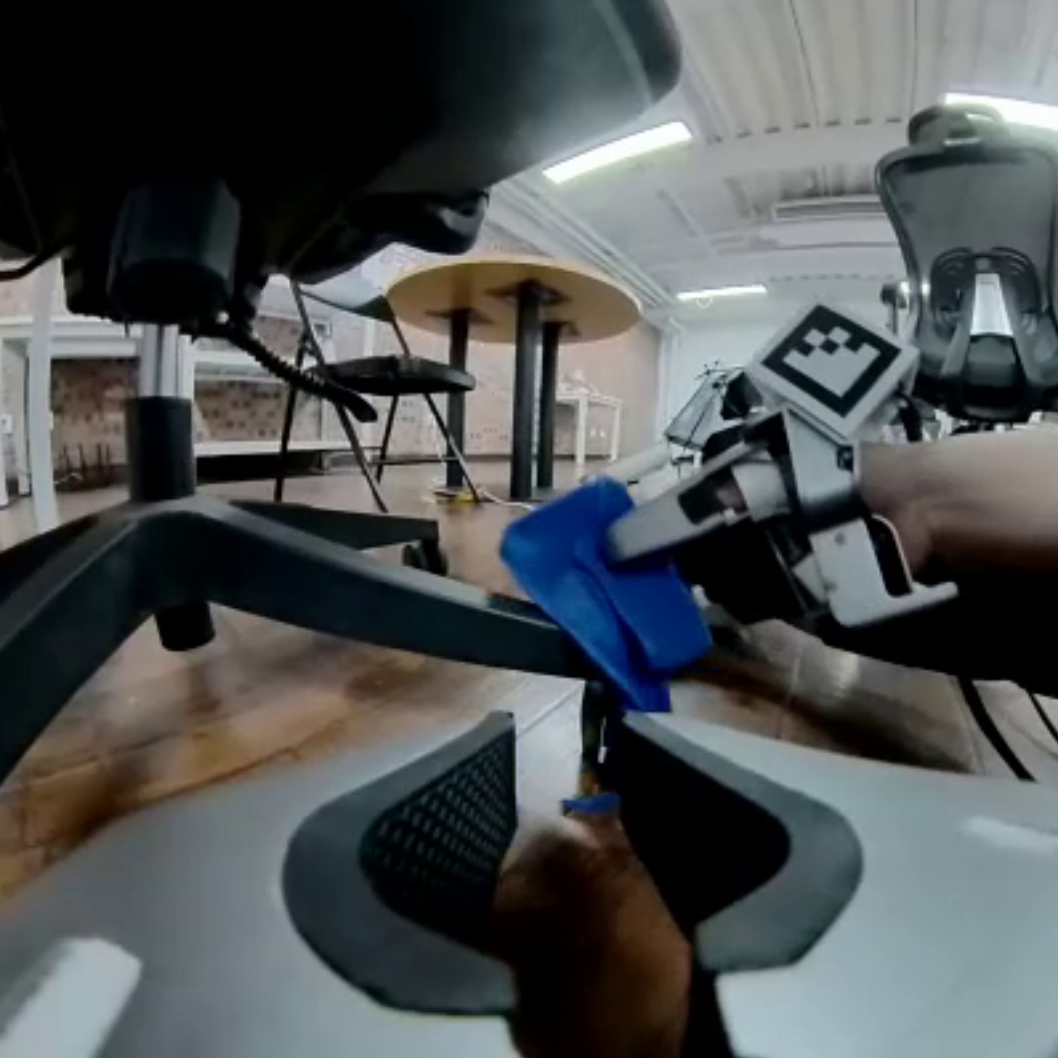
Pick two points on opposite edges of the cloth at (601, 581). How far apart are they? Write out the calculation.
Actual size ≈ 12.2 cm
Edges: (548, 501), (666, 678)
Size in the image = sqrt((666 - 548)^2 + (678 - 501)^2) = 213 px
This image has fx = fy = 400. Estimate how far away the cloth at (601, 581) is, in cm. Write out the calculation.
Depth = focal length * actual size / size in the image = 400 * 12.2 / 213 = 22.9 cm
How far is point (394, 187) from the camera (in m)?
0.238
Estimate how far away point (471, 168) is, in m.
0.245
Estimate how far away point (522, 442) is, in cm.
137.4
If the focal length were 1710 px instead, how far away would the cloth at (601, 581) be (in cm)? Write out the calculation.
Depth = focal length * actual size / size in the image = 1710 * 12.2 / 213 = 97.9 cm
